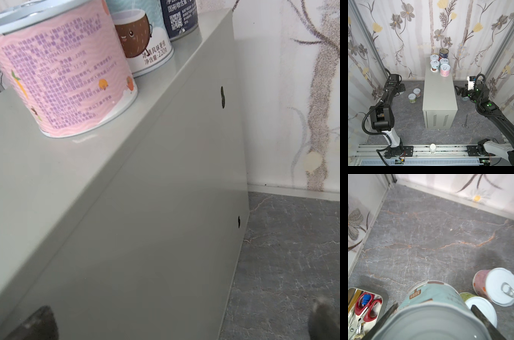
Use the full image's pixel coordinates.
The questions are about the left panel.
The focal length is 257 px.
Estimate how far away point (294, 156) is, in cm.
53.0
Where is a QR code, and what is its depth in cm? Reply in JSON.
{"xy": [175, 19], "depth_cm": 25.0}
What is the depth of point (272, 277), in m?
0.42
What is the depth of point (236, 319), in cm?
39.1
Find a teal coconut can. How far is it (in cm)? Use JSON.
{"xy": [143, 23], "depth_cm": 19.4}
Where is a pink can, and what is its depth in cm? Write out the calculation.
Position in the image: (61, 71)
Edges: (13, 84), (121, 45)
Size in the image = √((121 - 13)² + (84 - 45)²) = 115 px
Physical size ≈ 6.6 cm
Distance from the camera = focal length · physical size / size in the image = 257 · 6.6 / 115 = 14.7 cm
